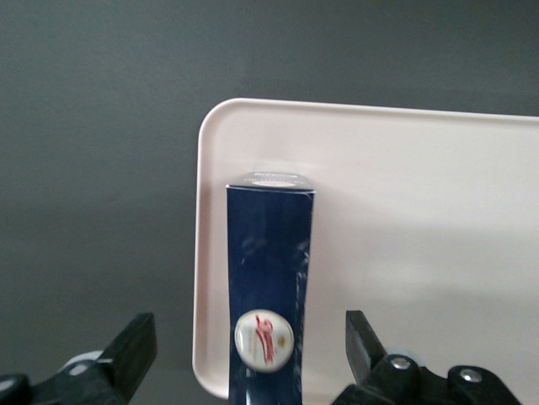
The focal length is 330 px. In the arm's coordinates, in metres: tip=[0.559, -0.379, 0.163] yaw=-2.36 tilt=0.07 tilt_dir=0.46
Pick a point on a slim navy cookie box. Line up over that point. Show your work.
Slim navy cookie box: at (269, 286)
Where the gripper would land: (260, 268)
Offset right in the image ~ 0.007 m
Offset up in the image ~ -0.013 m
Image right, in the arm's axes = (cos(yaw), sin(yaw)) = (cos(-2.36), sin(-2.36)) = (-0.710, -0.704)
Image up, in the arm's axes = (-sin(yaw), cos(yaw)) = (0.704, -0.710)
Move = offset right * image right + offset up * image up = 0.007 * (-0.710, -0.704) + (-0.013) * (0.704, -0.710) = (-0.014, 0.004) m
New position = tip + move = (0.559, -0.379) + (-0.014, 0.004) = (0.545, -0.375) m
Length of the move = sqrt((-0.014)**2 + 0.004**2) = 0.015 m
Lined up before the move (within 0.02 m)? 0.015 < 0.02, so yes
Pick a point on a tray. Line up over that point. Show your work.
Tray: at (403, 194)
Where the gripper would land: (260, 268)
Offset right in the image ~ 0.124 m
Offset up in the image ~ 0.041 m
Image right, in the arm's axes = (cos(yaw), sin(yaw)) = (cos(-2.36), sin(-2.36)) = (-0.710, -0.704)
Image up, in the arm's axes = (-sin(yaw), cos(yaw)) = (0.704, -0.710)
Move = offset right * image right + offset up * image up = 0.124 * (-0.710, -0.704) + 0.041 * (0.704, -0.710) = (-0.059, -0.116) m
New position = tip + move = (0.559, -0.379) + (-0.059, -0.116) = (0.500, -0.495) m
Length of the move = sqrt((-0.059)**2 + (-0.116)**2) = 0.130 m
Lined up before the move (within 0.02 m)? 0.130 >= 0.02, so no
